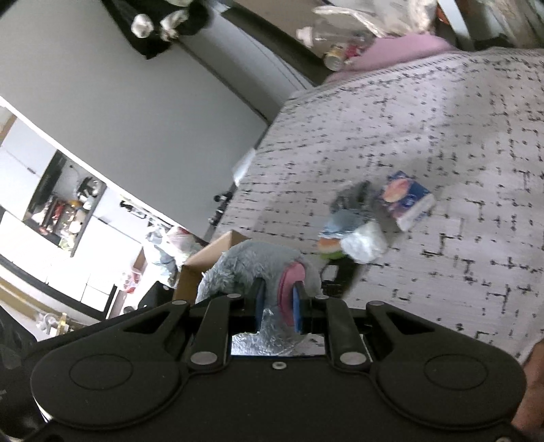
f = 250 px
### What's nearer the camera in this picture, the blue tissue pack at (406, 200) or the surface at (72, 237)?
the blue tissue pack at (406, 200)

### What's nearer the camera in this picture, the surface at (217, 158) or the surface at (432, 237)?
the surface at (432, 237)

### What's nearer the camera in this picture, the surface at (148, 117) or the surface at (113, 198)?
the surface at (148, 117)

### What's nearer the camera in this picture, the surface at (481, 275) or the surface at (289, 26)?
the surface at (481, 275)

